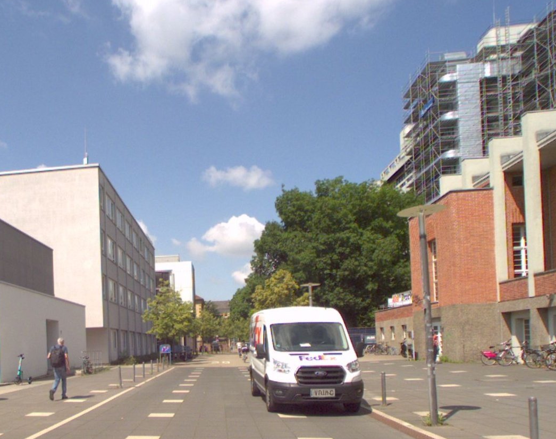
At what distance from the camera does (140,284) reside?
58891 millimetres

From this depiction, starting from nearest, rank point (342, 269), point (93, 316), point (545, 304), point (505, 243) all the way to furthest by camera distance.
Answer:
point (545, 304) < point (505, 243) < point (93, 316) < point (342, 269)

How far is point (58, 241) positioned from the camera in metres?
39.1

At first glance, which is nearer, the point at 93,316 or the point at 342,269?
the point at 93,316

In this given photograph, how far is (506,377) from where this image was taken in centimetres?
1932

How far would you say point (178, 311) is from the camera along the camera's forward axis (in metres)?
38.9

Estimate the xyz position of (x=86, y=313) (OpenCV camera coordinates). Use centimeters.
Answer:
(-1495, 681, 3802)

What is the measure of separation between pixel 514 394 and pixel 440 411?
12.1 feet

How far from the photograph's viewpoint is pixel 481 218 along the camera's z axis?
31.1 metres

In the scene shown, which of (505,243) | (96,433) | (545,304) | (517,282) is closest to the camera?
(96,433)

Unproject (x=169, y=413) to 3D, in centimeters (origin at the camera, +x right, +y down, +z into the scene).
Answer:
(-229, 405, 1048)

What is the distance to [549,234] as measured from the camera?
3128cm

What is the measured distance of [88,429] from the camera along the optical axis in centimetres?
811

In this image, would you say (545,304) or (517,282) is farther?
(517,282)

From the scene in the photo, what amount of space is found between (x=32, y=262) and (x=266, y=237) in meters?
41.0

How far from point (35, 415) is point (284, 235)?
55512mm

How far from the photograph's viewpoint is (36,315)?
78.7 ft

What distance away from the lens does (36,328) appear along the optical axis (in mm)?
23785

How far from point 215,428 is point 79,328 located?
26.3 meters

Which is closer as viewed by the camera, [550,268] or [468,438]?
[468,438]

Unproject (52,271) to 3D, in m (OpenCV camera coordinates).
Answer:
(-14.81, 2.95, 31.92)

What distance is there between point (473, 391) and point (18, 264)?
22269 millimetres

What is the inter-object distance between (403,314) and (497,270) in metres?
16.8
